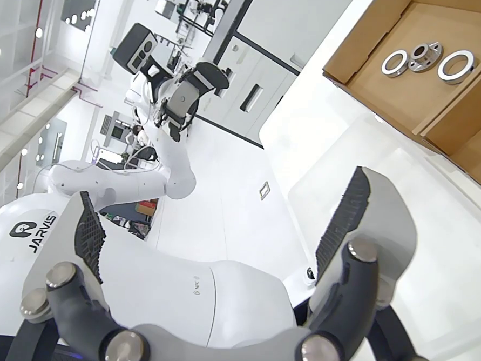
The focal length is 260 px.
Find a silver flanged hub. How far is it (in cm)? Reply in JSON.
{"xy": [426, 54], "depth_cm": 41.1}
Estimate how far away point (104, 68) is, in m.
6.065
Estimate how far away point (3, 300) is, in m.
0.319
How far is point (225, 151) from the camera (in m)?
3.627
